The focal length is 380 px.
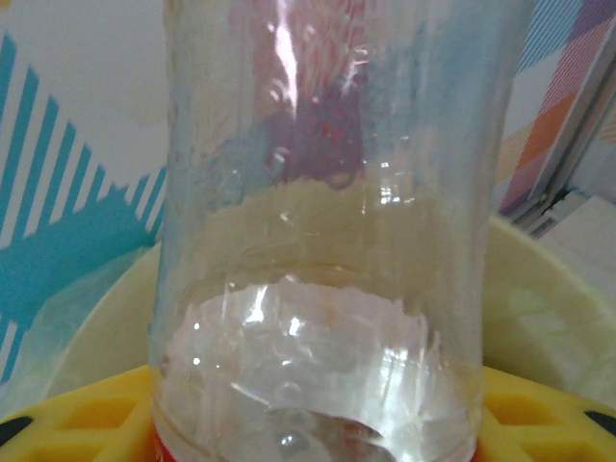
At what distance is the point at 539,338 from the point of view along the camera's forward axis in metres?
0.197

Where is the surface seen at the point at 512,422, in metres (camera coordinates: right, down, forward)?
(0.039, 0.035, 0.069)

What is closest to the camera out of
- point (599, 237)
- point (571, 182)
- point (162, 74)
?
point (162, 74)

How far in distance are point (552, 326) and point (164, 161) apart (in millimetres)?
217

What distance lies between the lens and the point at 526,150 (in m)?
0.495

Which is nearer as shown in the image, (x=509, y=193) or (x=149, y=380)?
(x=149, y=380)

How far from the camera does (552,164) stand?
572 millimetres

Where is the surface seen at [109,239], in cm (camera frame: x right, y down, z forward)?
(-10.9, 0.4, 21.2)

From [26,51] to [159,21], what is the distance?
52 mm

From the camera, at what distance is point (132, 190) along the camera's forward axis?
0.201m

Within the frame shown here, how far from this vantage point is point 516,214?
0.608 metres

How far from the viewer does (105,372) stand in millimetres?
202

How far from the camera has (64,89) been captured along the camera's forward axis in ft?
0.511

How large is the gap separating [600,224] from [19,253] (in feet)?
2.173

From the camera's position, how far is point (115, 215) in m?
0.204

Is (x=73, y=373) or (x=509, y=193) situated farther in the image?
(x=509, y=193)
